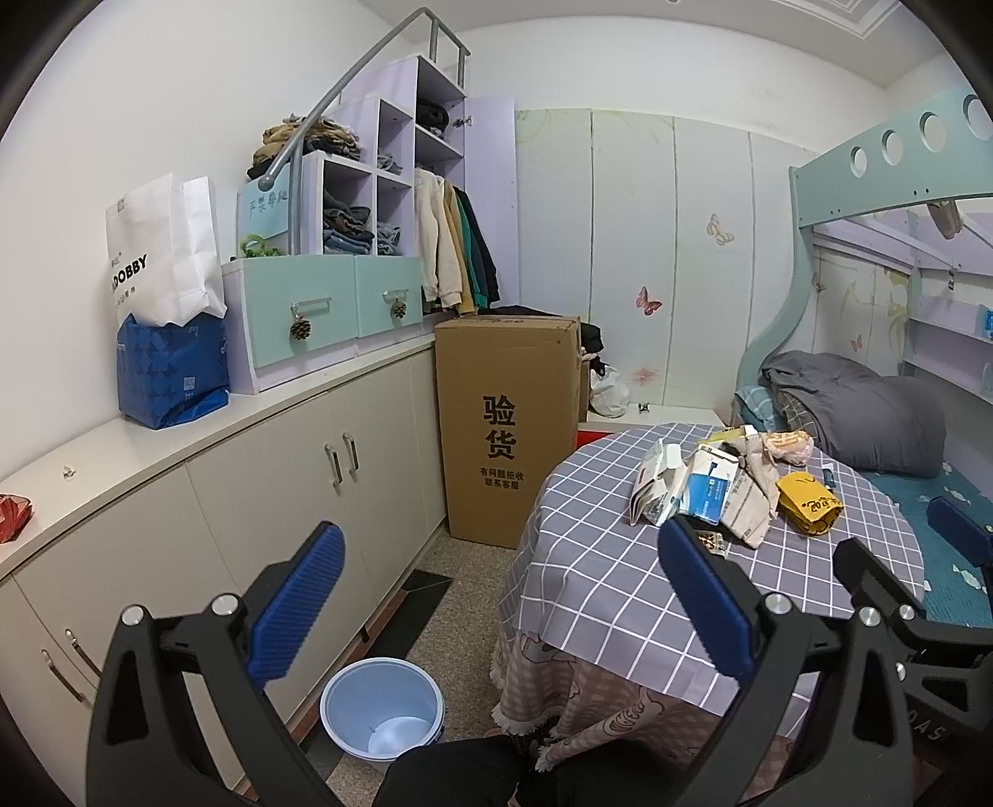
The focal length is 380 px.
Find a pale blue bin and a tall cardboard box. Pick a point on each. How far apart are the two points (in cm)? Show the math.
Pale blue bin: at (380, 707), depth ≈ 68.5 cm
Tall cardboard box: at (508, 377), depth ≈ 119.3 cm
Gap in the image plane ≈ 87.4 cm
Depth gap = 119.3 - 68.5 = 50.8 cm
Total distance = sqrt(gap in the image plane^2 + depth gap^2) = sqrt(87.4^2 + 50.8^2) = 101.1 cm
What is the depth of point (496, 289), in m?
1.551
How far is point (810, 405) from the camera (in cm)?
104.7
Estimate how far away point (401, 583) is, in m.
1.191
